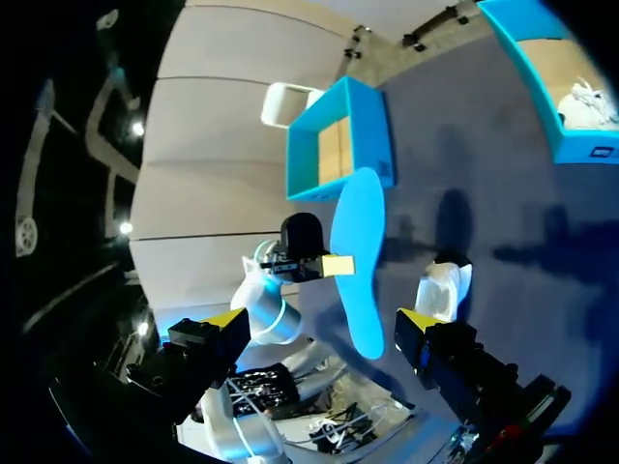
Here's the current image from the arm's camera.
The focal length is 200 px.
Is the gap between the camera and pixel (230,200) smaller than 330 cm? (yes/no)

yes

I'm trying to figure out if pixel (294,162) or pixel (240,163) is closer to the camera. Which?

pixel (294,162)

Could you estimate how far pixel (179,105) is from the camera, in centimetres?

116.2

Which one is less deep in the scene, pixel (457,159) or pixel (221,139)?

pixel (457,159)

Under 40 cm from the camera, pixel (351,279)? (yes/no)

yes

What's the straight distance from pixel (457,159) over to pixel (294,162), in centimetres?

56.9

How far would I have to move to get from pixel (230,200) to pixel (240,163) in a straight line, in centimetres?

40.5

